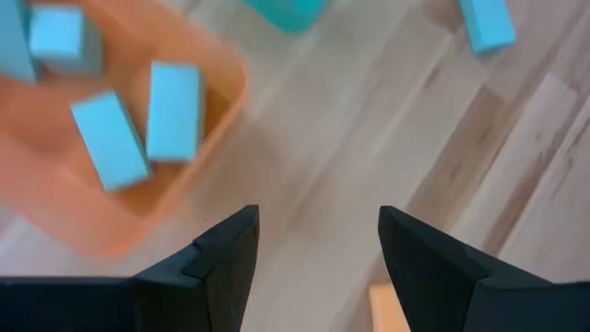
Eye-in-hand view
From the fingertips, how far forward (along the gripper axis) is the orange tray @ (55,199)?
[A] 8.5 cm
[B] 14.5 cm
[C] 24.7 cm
A
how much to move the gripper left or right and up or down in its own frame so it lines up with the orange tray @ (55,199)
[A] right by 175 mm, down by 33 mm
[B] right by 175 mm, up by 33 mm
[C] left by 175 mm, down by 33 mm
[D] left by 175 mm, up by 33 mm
C
